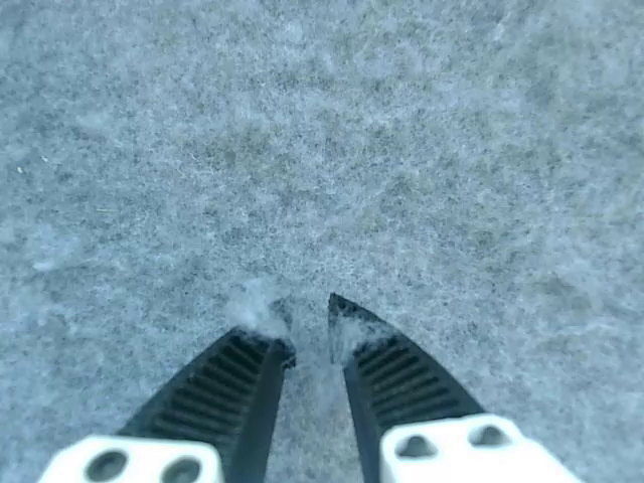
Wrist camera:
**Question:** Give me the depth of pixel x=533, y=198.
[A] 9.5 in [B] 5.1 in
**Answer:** [B]

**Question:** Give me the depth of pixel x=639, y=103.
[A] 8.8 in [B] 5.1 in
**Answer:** [B]

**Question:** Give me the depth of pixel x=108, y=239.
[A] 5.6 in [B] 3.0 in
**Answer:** [A]

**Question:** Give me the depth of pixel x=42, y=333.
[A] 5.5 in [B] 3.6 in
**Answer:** [A]

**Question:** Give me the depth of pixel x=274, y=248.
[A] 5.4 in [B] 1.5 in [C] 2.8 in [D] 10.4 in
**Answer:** [A]

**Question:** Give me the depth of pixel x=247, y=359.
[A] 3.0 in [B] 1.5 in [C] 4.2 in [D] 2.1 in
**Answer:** [C]

